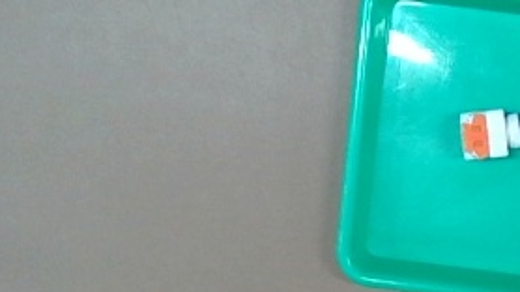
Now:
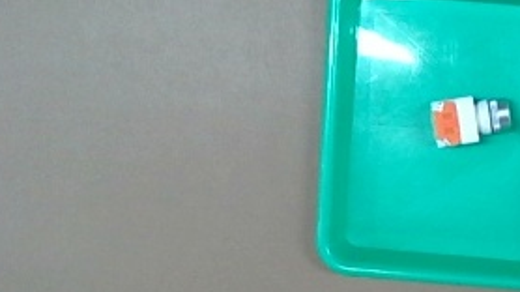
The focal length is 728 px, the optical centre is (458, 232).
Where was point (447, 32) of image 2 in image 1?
[479, 43]
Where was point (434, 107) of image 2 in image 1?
[464, 119]
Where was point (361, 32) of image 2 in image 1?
[392, 39]
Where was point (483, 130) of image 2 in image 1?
[512, 144]
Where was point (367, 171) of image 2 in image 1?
[391, 180]
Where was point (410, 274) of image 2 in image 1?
[431, 287]
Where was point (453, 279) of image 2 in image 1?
out of view
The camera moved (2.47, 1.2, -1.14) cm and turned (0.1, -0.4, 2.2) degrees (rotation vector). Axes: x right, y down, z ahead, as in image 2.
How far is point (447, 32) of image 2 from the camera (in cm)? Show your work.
Match in image 1: (479, 43)
Lens distortion: small
Corrected for the turn = (479, 43) rotated by (-0.1, 0.4, -2.2) degrees = (477, 44)
Parallax in x = 477 - 447 = 30 px
Pixels from centre = 477 - 458 = 19 px
Depth = (focal length * move right - pixels from centre * move ahead) / parallax = (728 * 2.47 - 19 * (-1.14)) / 30 = (1798.16 - (-21.66)) / 30 = 1819.82 / 30 = 60.7 cm
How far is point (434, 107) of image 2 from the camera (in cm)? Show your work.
Match in image 1: (464, 119)
Lens distortion: small
Corrected for the turn = (464, 119) rotated by (-0.1, 0.4, -2.2) degrees = (465, 120)
Parallax in x = 465 - 434 = 31 px
Pixels from centre = 465 - 458 = 7 px
Depth = (focal length * move right - pixels from centre * move ahead) / parallax = (728 * 2.47 - 7 * (-1.14)) / 31 = (1798.16 - (-7.98)) / 31 = 1806.14 / 31 = 58.3 cm
